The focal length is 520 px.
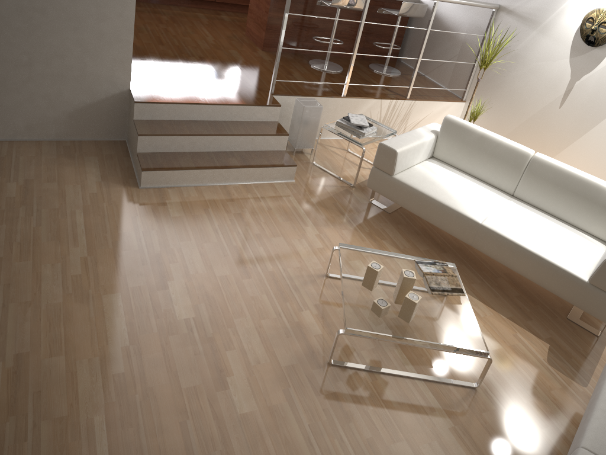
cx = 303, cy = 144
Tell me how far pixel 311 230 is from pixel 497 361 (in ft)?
4.61

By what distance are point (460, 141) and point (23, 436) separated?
3.32m

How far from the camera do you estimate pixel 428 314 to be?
107 inches

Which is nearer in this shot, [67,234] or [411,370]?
[411,370]

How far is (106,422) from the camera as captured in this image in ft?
6.93

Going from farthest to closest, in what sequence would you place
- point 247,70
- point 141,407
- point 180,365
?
point 247,70, point 180,365, point 141,407

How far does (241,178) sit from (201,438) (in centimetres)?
209

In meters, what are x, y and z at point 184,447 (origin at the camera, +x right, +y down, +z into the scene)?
(-0.48, 1.22, 2.09)

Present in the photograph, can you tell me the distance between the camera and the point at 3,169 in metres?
3.55

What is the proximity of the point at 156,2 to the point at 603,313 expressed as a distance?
596cm

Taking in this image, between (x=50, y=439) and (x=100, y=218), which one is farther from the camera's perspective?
(x=100, y=218)

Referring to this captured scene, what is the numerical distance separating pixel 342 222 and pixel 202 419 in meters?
1.85

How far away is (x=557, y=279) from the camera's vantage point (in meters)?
3.17

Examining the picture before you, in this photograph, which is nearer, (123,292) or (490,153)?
(123,292)

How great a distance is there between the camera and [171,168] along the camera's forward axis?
12.2ft

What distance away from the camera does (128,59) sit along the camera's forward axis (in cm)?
397

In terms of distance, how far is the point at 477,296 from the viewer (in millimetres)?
3347

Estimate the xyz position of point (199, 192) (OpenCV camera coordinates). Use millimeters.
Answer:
(-757, 352, 3778)

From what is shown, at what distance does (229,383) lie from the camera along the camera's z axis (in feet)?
7.86

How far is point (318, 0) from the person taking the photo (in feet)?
18.2

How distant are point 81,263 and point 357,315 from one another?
1.55m

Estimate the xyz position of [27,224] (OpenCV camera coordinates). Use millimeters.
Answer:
(-1643, 479, 3091)

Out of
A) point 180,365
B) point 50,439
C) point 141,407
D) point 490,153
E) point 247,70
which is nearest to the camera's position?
point 50,439
